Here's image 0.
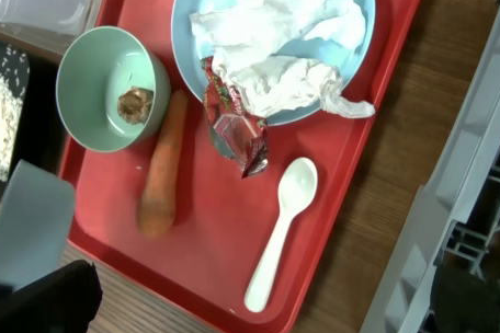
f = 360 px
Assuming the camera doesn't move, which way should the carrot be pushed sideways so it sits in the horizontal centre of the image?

Right

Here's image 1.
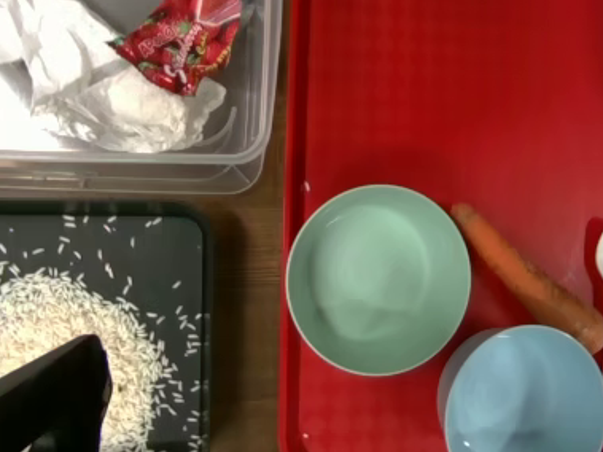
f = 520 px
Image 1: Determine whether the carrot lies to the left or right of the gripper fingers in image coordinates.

Right

